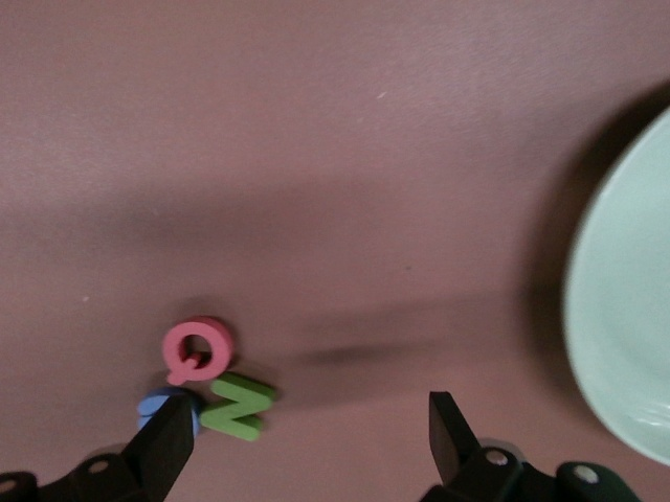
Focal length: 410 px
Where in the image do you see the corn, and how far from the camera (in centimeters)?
I can't spot any corn.
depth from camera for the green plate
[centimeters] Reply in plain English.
The z-distance from the camera to the green plate is 20.0 cm.
